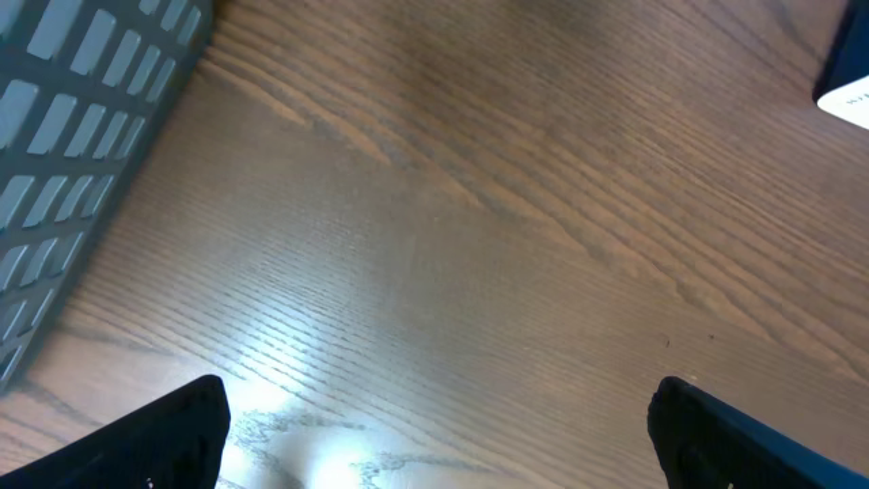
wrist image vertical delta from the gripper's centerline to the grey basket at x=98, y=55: Up: 6.3 cm.
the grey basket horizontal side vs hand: Left.
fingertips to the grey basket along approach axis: 12.6 cm.
